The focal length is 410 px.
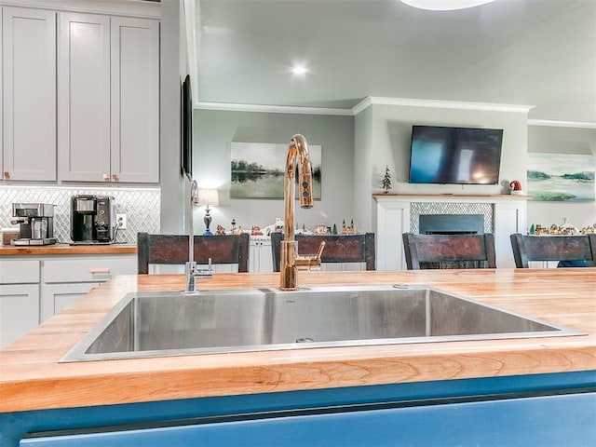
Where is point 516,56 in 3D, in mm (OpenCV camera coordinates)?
(2110, -1615, 4004)

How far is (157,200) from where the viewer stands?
3.06 m

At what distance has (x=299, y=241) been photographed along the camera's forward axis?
5.19 feet

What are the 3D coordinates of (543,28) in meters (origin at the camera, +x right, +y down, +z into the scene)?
(2.03, -1.61, 3.43)

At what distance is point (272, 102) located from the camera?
5.64 metres

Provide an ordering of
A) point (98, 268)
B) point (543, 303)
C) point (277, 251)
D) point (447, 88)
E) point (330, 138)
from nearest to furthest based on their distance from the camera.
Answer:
point (543, 303) → point (277, 251) → point (98, 268) → point (447, 88) → point (330, 138)

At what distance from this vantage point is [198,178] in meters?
5.75

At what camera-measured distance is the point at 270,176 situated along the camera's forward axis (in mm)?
5812

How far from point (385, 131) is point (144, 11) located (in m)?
3.50

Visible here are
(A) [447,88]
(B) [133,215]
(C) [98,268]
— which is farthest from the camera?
(A) [447,88]

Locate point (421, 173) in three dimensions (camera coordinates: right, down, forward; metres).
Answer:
(1.65, -0.67, 5.54)

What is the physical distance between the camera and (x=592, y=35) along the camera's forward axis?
3.58m

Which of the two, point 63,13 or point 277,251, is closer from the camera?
point 277,251

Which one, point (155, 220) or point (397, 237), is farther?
point (397, 237)

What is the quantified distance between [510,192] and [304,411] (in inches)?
241

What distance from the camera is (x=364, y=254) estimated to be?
161cm

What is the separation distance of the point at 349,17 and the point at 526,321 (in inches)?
121

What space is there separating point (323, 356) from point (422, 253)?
1.24m

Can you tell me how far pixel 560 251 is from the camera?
5.68ft

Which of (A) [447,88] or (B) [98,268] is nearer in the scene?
(B) [98,268]

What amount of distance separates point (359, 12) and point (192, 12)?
127 cm

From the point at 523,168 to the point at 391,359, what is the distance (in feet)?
20.8

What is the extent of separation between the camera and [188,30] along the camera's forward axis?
332 centimetres
